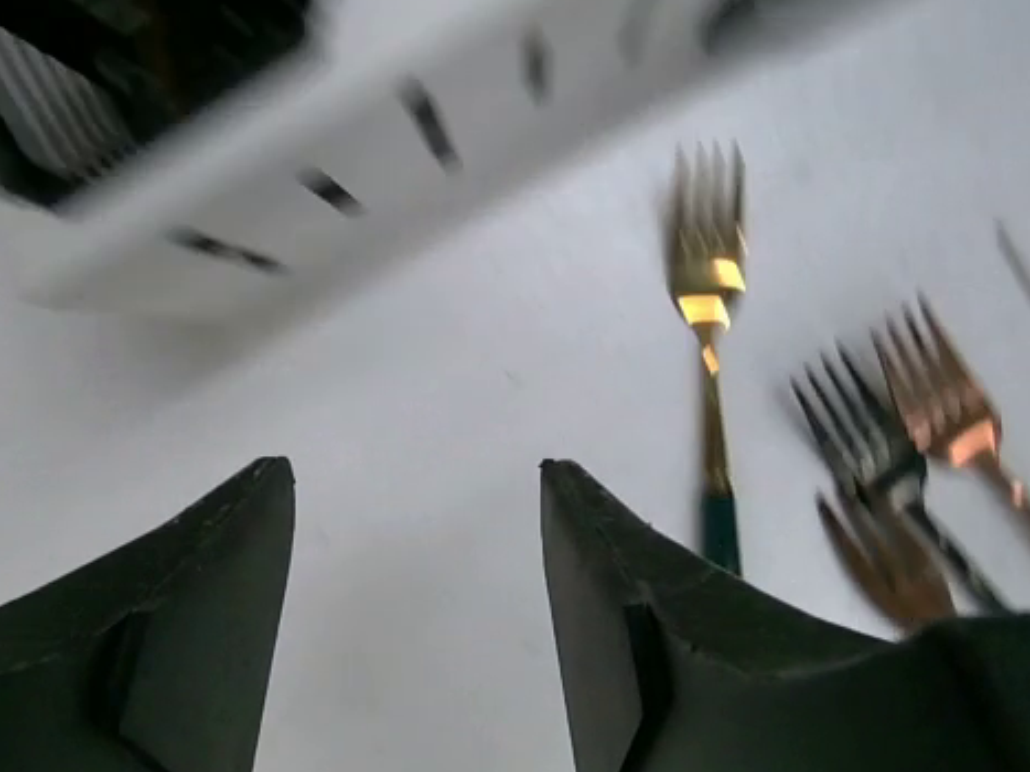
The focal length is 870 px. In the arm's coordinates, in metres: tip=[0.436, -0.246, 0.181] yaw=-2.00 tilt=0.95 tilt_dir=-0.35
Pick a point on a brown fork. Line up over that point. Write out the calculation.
Brown fork: at (881, 552)
Spot straight below the gripper: (478, 452)
Offset right in the picture ~ 0.132 m
Offset up in the picture ~ -0.033 m
Picture right, in the arm's axes = (cos(yaw), sin(yaw)) = (cos(-2.00), sin(-2.00)) = (-0.416, -0.909)
Picture up, in the arm's axes = (-sin(yaw), cos(yaw)) = (0.909, -0.416)
Move = offset right * picture right + offset up * picture up = 0.132 * (-0.416, -0.909) + (-0.033) * (0.909, -0.416) = (-0.085, -0.106) m
New position = tip + move = (0.436, -0.246) + (-0.085, -0.106) = (0.351, -0.352) m
Length of the move = sqrt((-0.085)**2 + (-0.106)**2) = 0.136 m
Lined up already (within 0.02 m)? 0.136 >= 0.02, so no
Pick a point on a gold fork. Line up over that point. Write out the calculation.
Gold fork: at (945, 404)
Spot straight below the gripper: (478, 452)
Offset right in the picture ~ 0.153 m
Offset up in the picture ~ 0.015 m
Picture right, in the arm's axes = (cos(yaw), sin(yaw)) = (cos(-2.00), sin(-2.00)) = (-0.416, -0.909)
Picture up, in the arm's axes = (-sin(yaw), cos(yaw)) = (0.909, -0.416)
Move = offset right * picture right + offset up * picture up = 0.153 * (-0.416, -0.909) + 0.015 * (0.909, -0.416) = (-0.050, -0.145) m
New position = tip + move = (0.436, -0.246) + (-0.050, -0.145) = (0.386, -0.391) m
Length of the move = sqrt((-0.050)**2 + (-0.145)**2) = 0.153 m
Lined up already (within 0.02 m)? 0.153 >= 0.02, so no
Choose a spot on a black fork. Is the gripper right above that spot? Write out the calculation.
Black fork: at (870, 453)
Spot straight below the gripper: (478, 452)
Offset right in the picture ~ 0.129 m
Offset up in the picture ~ 0.000 m
Picture right, in the arm's axes = (cos(yaw), sin(yaw)) = (cos(-2.00), sin(-2.00)) = (-0.416, -0.909)
Picture up, in the arm's axes = (-sin(yaw), cos(yaw)) = (0.909, -0.416)
Move = offset right * picture right + offset up * picture up = 0.129 * (-0.416, -0.909) + 0.000 * (0.909, -0.416) = (-0.054, -0.117) m
New position = tip + move = (0.436, -0.246) + (-0.054, -0.117) = (0.382, -0.363) m
Length of the move = sqrt((-0.054)**2 + (-0.117)**2) = 0.129 m
Lined up (within 0.02 m)? 0.129 >= 0.02, so no
